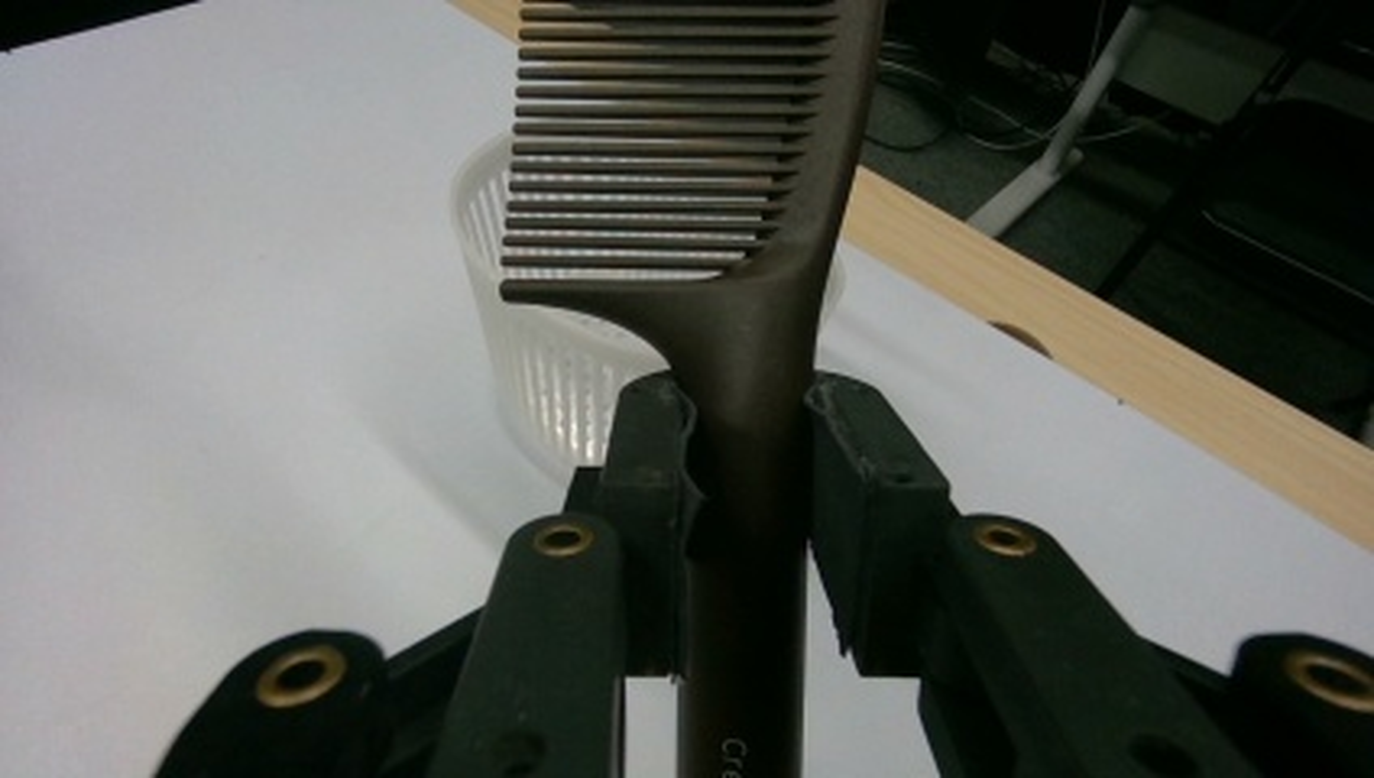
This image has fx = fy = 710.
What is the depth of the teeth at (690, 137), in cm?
9.9
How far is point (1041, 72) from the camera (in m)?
1.743
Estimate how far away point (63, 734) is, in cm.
21.4
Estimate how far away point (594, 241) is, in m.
0.099
